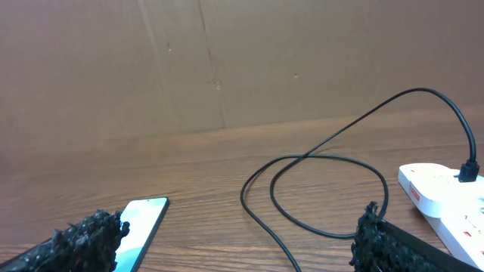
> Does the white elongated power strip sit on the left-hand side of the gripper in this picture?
no
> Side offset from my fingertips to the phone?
0.156 m to the left
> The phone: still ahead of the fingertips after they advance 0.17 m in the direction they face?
yes
